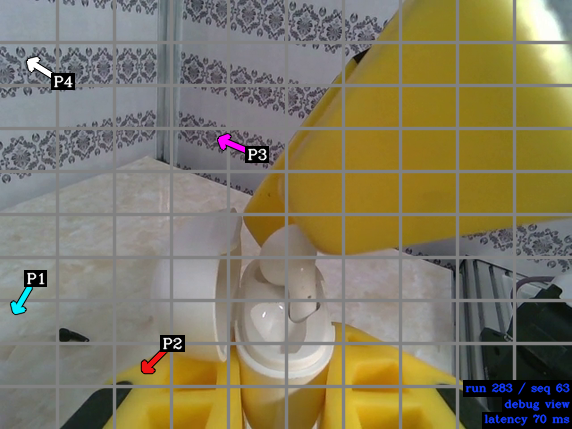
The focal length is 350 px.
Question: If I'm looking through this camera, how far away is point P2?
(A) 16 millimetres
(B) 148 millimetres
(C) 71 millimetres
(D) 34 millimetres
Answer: C

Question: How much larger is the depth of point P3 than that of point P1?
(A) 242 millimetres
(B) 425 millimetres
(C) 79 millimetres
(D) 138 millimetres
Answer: B

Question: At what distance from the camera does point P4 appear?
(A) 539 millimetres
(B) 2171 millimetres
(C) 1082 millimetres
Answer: A

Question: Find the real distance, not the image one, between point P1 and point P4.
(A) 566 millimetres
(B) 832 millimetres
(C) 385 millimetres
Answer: C

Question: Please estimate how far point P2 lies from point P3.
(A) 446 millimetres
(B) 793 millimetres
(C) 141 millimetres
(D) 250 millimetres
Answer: B

